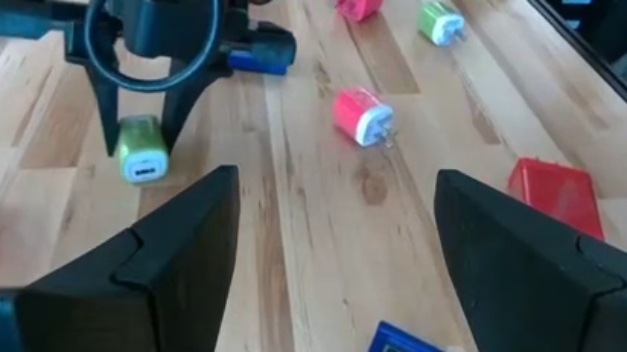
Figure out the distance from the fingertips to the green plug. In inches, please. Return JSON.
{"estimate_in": 9.0}
